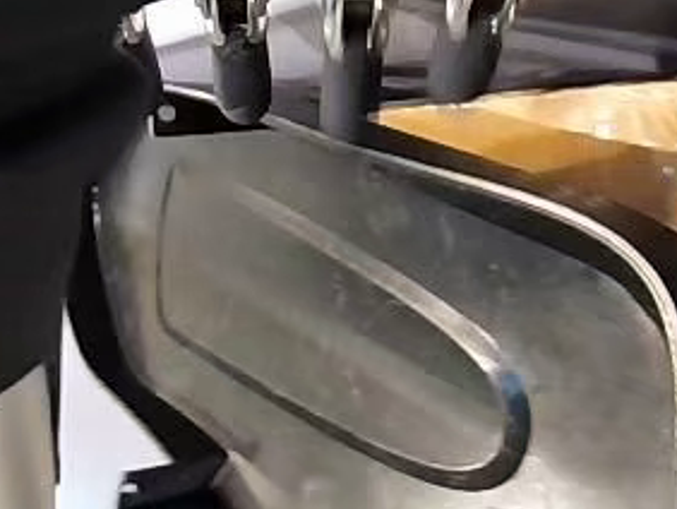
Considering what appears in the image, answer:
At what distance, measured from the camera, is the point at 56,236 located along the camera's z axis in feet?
0.214

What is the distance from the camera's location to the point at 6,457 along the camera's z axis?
0.073 m

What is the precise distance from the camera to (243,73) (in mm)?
164

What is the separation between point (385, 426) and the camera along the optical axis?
212 mm

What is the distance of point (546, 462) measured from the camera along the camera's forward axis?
17.6cm

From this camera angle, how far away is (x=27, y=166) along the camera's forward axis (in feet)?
0.192

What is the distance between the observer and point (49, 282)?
2.66 inches

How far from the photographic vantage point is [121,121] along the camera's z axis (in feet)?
0.217

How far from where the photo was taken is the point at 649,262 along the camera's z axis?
0.151m
